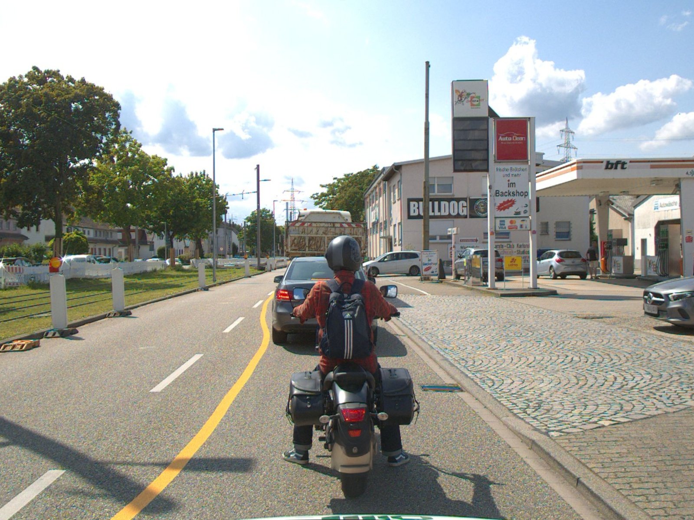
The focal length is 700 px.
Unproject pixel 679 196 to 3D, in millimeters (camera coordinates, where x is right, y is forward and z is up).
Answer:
(13804, 29159, 2514)

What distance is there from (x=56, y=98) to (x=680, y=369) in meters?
37.6

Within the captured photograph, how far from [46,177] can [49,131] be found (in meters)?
2.47

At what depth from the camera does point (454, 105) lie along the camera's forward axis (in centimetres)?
2543

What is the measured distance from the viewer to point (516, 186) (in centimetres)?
2580

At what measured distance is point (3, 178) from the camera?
39.6 metres

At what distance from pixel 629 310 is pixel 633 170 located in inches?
520

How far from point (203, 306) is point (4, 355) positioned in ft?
30.5

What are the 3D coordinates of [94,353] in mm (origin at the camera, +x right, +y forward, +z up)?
(-4123, 11416, -1454)

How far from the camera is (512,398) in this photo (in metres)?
7.53

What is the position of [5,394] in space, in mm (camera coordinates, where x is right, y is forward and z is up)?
(-4030, 8239, -1512)

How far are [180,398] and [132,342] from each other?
18.2 ft

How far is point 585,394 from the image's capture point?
7.53 m

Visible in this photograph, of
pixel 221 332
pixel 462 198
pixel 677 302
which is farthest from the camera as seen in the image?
pixel 462 198

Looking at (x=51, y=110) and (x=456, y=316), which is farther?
(x=51, y=110)

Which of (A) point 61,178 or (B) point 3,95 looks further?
(A) point 61,178

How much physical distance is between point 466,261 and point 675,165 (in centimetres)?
1022

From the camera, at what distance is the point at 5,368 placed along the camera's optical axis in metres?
10.2

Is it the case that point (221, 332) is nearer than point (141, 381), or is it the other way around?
point (141, 381)

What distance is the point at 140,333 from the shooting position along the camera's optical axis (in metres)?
14.1

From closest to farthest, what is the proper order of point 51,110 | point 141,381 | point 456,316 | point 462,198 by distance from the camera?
point 141,381 → point 456,316 → point 51,110 → point 462,198

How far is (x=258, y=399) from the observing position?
7.52 m

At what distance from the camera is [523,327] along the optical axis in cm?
1369
